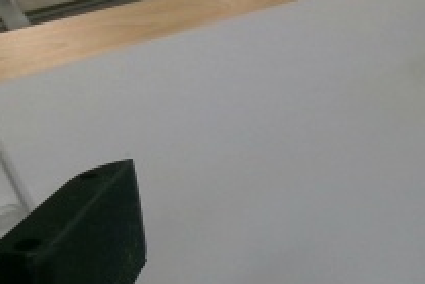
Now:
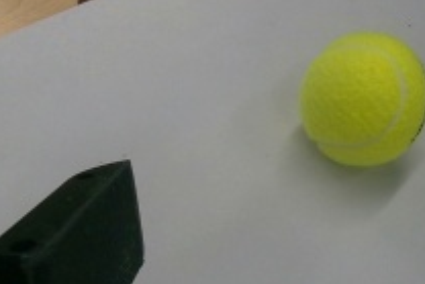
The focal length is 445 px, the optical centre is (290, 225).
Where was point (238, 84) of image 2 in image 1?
[406, 48]
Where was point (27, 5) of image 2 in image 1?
[264, 1]
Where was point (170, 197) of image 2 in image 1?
[370, 95]
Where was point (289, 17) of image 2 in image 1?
out of view
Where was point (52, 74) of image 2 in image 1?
[293, 31]
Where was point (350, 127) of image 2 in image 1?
out of view
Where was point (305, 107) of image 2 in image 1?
out of view
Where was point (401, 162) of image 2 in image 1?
out of view
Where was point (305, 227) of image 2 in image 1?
out of view
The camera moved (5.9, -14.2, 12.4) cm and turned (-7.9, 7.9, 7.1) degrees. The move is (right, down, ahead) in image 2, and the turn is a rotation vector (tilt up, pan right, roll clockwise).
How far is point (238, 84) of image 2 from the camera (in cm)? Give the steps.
Same point in image 1: (406, 48)
Lens distortion: small
Without the rotation = (406, 48) rotated by (7.9, -7.9, -7.1) degrees = (321, -32)
Shift in y = -32 − 84 = -116 px
Pixels from centre = -32 − 225 = -257 px
Depth = (focal length × move down − pixels from centre × move ahead) ÷ shift = (445 × (-14.2) − (-257) × 12.4) ÷ (-116) = (-6319 − (-3186.8)) ÷ (-116) = -3132.2 ÷ (-116) = 27.0 cm
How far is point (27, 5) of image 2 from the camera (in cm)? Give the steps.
Same point in image 1: (264, 1)
Lens distortion: small
Without the rotation = (264, 1) rotated by (7.9, -7.9, -7.1) degrees = (162, -79)
Shift in x = 162 − 27 = 135 px
Pixels from centre = 162 − 290 = -128 px
Depth = (focal length × move right − pixels from centre × move ahead) ÷ shift = (445 × 5.9 − (-128) × 12.4) ÷ 135 = (2625.5 − (-1587.2)) ÷ 135 = 4212.7 ÷ 135 = 31.2 cm
